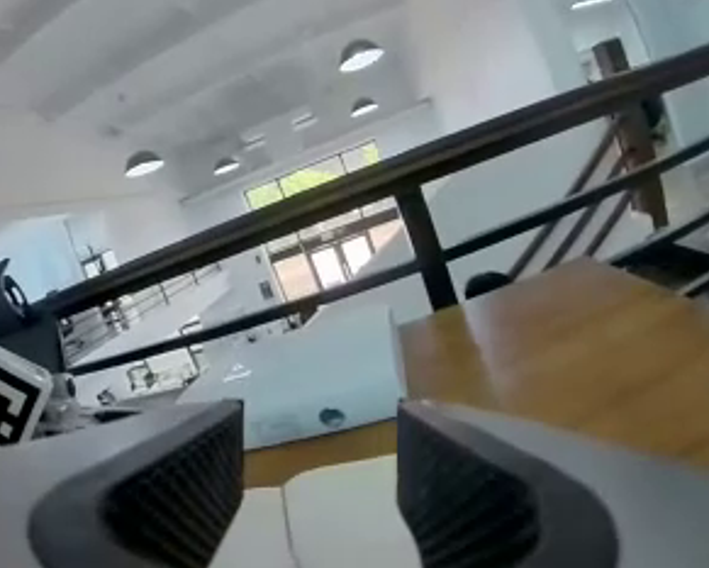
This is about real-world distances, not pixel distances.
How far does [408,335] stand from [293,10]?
4.878m

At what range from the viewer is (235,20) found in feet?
11.739

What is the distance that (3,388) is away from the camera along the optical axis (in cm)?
19.8

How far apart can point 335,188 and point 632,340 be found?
56.9 cm

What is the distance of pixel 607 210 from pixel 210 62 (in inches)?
195.25

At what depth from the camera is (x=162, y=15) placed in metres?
3.044

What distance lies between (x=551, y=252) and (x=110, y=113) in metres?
5.648

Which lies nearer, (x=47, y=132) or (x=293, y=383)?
(x=293, y=383)

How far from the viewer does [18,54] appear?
2386mm

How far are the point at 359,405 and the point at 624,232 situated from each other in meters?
2.471

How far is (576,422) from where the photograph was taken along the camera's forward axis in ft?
1.018

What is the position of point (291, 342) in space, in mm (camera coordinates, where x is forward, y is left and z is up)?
(577, 99, -94)

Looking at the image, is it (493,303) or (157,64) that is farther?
(157,64)

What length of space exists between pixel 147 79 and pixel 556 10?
4907 mm

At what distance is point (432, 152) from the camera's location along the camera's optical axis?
0.703m

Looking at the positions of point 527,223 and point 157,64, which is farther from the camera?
point 157,64

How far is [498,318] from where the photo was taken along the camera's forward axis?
55.4 cm

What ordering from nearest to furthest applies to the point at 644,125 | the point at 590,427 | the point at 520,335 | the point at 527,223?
the point at 590,427 → the point at 520,335 → the point at 527,223 → the point at 644,125

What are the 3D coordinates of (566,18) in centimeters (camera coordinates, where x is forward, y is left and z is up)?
(273.9, -213.7, 245.9)

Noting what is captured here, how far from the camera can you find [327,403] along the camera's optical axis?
1.360ft

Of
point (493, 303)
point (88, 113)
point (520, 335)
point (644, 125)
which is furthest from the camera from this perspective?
point (88, 113)

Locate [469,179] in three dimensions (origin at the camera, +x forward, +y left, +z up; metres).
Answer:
(2.130, -0.706, 0.620)

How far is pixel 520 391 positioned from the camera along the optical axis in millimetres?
385
